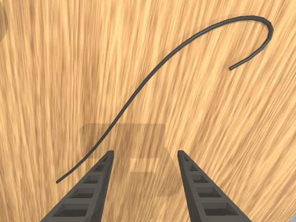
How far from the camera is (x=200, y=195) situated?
10.3 centimetres

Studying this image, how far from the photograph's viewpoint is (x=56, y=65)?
0.173m

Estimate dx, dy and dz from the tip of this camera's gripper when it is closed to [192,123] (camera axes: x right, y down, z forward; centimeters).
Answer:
(5.2, -1.8, 6.7)

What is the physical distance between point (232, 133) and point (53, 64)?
0.207 metres

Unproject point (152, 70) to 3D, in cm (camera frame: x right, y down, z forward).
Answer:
(0.4, -4.0, 17.7)

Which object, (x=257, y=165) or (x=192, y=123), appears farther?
(x=257, y=165)

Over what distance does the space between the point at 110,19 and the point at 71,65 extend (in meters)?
0.056

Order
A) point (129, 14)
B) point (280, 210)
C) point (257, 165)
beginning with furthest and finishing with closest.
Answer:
point (280, 210), point (257, 165), point (129, 14)

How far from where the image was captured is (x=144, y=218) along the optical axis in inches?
11.00

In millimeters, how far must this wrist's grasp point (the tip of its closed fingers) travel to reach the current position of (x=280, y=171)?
215

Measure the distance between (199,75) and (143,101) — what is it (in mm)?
63

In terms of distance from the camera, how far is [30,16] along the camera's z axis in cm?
15.4

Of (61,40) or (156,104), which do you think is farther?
(156,104)

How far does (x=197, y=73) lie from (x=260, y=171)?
0.169 m

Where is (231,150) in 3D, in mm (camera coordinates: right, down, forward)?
(104, 49, 224)

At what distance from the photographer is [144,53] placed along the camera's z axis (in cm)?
17.0

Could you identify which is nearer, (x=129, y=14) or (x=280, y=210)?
(x=129, y=14)

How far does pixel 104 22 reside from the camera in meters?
0.157

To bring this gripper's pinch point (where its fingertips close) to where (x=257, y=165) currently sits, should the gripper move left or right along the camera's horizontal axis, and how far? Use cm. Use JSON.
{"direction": "right", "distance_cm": 14.6}

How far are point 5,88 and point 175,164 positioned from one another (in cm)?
20.9

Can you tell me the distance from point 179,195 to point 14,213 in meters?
0.244

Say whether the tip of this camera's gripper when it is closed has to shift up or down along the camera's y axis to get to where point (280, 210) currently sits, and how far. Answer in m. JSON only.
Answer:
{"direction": "down", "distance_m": 0.122}

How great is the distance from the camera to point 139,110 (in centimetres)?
19.7

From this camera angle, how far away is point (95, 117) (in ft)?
0.653

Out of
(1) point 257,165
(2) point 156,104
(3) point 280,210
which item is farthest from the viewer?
(3) point 280,210

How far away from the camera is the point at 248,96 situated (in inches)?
7.59

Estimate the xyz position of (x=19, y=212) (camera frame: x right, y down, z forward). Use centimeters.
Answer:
(-19.0, 15.0, 26.5)
